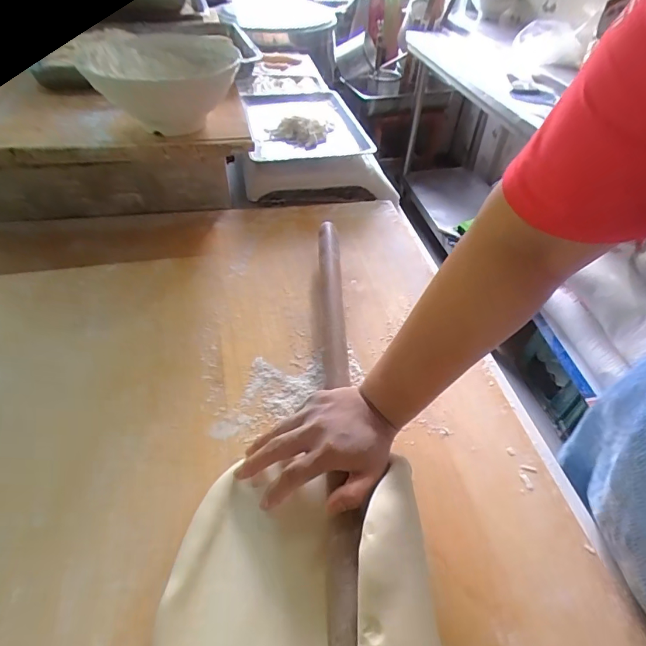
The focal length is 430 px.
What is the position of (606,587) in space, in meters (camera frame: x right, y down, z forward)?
(0.261, 0.243, 0.392)

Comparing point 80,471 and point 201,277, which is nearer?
point 80,471

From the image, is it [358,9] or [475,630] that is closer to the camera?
[475,630]

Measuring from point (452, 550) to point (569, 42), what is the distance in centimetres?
155.0

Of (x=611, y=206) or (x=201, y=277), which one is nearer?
(x=611, y=206)

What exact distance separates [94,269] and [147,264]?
0.075 meters

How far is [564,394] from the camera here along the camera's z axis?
4.228ft

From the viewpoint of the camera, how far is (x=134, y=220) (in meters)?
0.732

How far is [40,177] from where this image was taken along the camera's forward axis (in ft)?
2.158

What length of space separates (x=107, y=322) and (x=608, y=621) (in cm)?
64.8

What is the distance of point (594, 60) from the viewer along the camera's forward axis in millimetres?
250

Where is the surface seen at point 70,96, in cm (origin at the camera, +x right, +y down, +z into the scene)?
(-36.0, -32.4, 60.8)

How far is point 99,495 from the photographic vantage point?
0.434 meters

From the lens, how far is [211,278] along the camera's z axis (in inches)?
25.76

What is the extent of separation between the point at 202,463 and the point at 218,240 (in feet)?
1.236

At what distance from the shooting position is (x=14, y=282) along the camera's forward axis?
610 millimetres

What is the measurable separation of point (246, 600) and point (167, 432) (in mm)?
204

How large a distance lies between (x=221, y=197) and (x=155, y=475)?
502 mm

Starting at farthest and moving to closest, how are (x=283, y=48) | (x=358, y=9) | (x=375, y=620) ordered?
(x=358, y=9), (x=283, y=48), (x=375, y=620)

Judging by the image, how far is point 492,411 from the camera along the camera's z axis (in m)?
0.522

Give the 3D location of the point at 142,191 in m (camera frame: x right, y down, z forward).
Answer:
(-0.305, -0.221, 0.719)

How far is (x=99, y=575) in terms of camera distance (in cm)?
38.6

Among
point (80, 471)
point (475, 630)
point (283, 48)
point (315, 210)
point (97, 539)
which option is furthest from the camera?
point (283, 48)
